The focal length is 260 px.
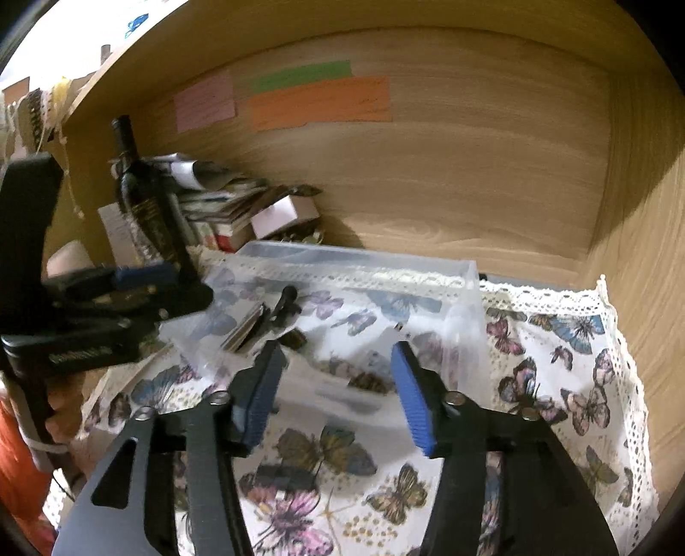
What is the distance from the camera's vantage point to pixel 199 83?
12.10 inches

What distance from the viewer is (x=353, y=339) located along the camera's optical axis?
0.27 meters

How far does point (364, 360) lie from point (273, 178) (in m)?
0.31

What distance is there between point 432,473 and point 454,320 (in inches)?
6.66

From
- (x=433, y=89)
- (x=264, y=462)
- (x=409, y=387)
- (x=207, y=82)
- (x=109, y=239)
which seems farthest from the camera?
(x=109, y=239)

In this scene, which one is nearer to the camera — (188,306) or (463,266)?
(188,306)

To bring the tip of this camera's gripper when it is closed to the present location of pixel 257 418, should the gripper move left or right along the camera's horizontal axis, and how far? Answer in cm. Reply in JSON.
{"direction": "left", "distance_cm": 2.6}

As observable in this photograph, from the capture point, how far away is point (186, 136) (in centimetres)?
38.0

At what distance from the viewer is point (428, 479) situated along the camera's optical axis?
14.5cm

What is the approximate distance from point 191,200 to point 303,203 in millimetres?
164

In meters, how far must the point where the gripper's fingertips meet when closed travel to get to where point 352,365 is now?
0.12

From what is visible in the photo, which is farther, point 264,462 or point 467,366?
point 467,366

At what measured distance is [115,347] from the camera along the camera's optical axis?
85mm

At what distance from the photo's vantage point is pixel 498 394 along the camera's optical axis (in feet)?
0.62

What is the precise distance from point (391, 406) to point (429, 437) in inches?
5.69

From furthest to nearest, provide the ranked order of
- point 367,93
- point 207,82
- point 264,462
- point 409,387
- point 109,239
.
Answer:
point 109,239 > point 207,82 > point 367,93 > point 264,462 > point 409,387

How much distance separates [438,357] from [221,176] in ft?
1.28

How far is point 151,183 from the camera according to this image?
0.877ft

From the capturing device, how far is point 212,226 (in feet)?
1.12

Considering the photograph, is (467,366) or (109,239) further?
(109,239)

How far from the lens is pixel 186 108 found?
0.34 metres

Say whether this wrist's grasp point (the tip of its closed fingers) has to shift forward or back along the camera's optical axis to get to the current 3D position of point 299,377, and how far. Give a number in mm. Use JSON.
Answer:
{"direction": "forward", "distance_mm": 76}

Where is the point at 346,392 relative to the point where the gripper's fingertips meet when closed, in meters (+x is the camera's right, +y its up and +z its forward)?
(0.008, -0.049, 0.068)

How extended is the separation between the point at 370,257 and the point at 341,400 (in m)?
0.15

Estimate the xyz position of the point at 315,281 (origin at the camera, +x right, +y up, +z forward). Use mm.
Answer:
(-27, 3, 349)

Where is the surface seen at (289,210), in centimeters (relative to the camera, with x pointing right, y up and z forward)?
(-5.9, 9.5, 32.9)

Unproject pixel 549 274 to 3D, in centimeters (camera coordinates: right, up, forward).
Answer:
(32.8, 1.4, 30.9)
